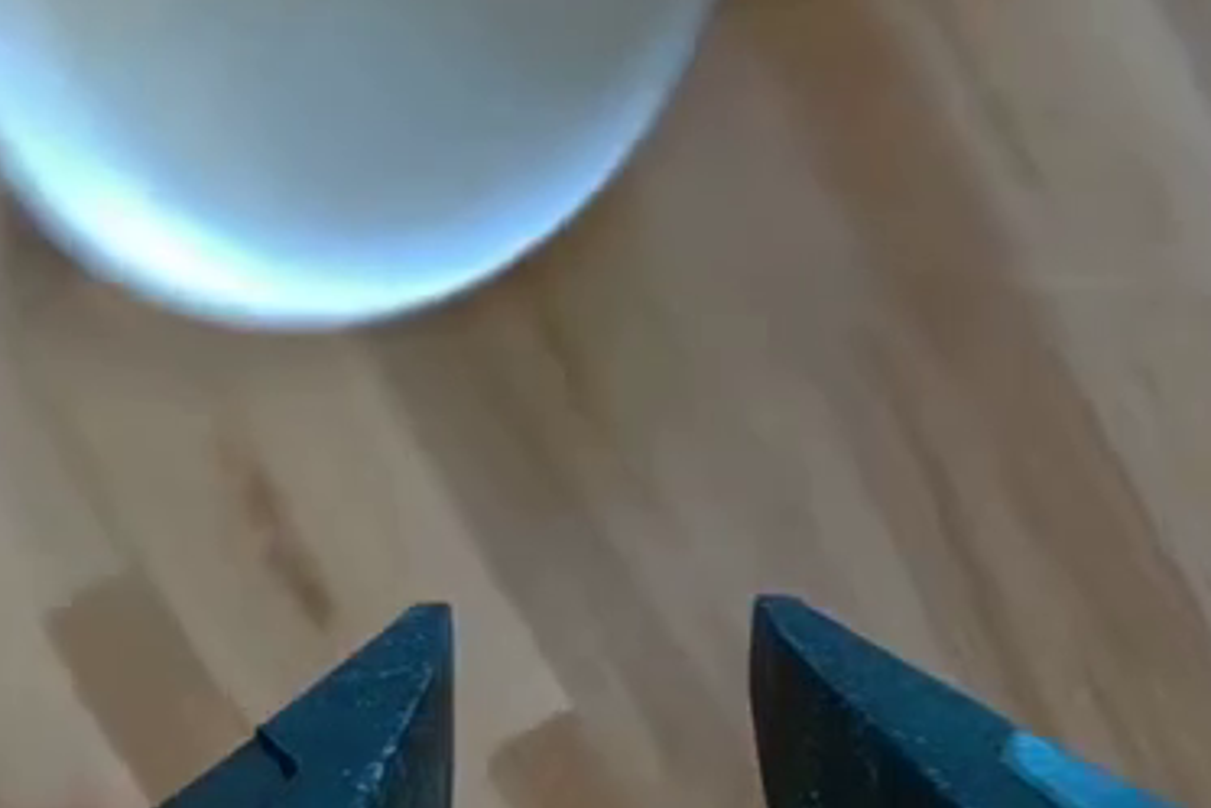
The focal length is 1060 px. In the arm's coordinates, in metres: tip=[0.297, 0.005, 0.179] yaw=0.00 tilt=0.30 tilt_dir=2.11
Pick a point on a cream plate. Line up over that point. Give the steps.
Cream plate: pixel (319, 76)
Where the gripper would land: (652, 464)
Gap right in the image ≈ -0.093 m
Gap up in the image ≈ 0.107 m
Image right, in the arm's axes = (cos(yaw), sin(yaw)) = (cos(0.00), sin(0.00)) = (1.000, 0.000)
Image up, in the arm's axes = (-sin(yaw), cos(yaw)) = (0.000, 1.000)
Move = gap right × image right + gap up × image up = -0.093 × (1.000, 0.000) + 0.107 × (0.000, 1.000) = (-0.093, 0.107) m
Goal = tip + move = (0.297, 0.005) + (-0.093, 0.107) = (0.204, 0.112) m
Length of the move = √((-0.093)² + 0.107²) = 0.142 m
Already lined up (within 0.02 m)? 0.142 ≥ 0.02, so no
